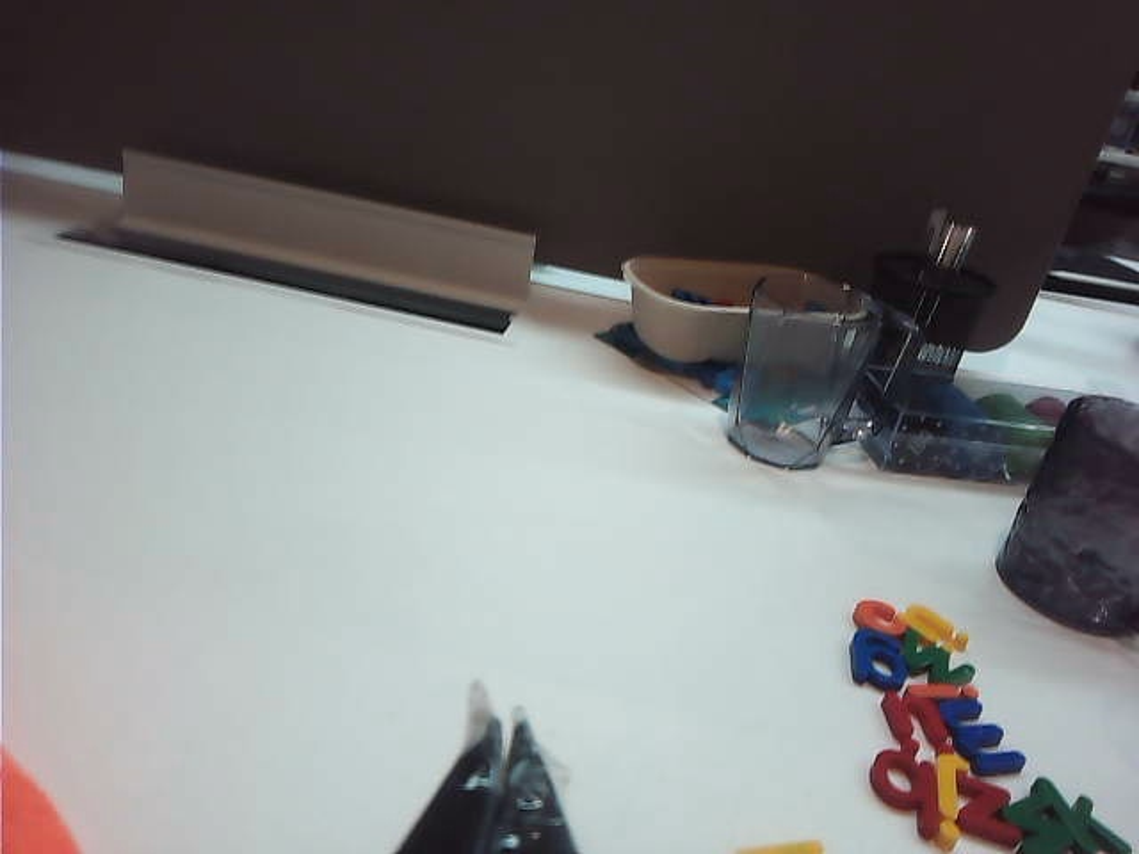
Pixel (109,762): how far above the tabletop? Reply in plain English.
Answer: Its height is 0.0 cm.
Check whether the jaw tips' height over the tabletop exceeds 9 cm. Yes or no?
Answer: yes
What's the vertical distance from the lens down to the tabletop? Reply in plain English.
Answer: It's 24.0 cm up.
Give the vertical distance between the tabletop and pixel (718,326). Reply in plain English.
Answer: It's 4.9 cm up.
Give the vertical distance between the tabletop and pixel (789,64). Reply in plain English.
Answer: It's 21.8 cm up.
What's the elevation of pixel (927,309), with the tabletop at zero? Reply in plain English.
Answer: Its height is 7.7 cm.
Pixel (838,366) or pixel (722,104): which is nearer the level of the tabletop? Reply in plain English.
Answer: Pixel (838,366) is lower.
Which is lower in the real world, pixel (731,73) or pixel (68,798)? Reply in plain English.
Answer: Pixel (68,798) is lower.
